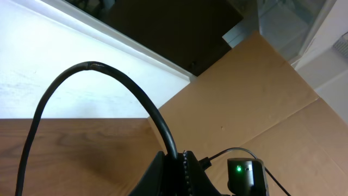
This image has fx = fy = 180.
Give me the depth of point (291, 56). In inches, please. about 85 inches
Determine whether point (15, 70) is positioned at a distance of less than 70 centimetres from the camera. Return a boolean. true
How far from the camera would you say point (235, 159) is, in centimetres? about 35 centimetres
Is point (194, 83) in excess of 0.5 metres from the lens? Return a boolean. true
